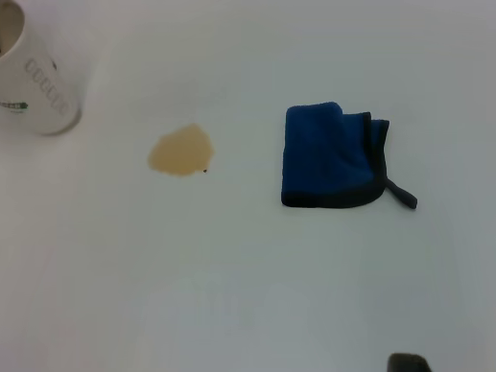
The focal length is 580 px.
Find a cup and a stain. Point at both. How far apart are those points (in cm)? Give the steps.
Cup: at (38, 91), depth ≈ 57.5 cm
Stain: at (181, 151), depth ≈ 61.5 cm
Gap across the image ≈ 14.1 cm
Depth gap = 61.5 − 57.5 = 4.0 cm
Distance = √(gap across the image² + depth gap²) = √(14.1² + 4.0²) = 14.7 cm
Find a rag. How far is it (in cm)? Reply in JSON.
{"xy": [326, 153], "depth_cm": 59.3}
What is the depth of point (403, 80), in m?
0.66
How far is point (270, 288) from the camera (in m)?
0.53
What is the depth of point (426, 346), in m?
0.49
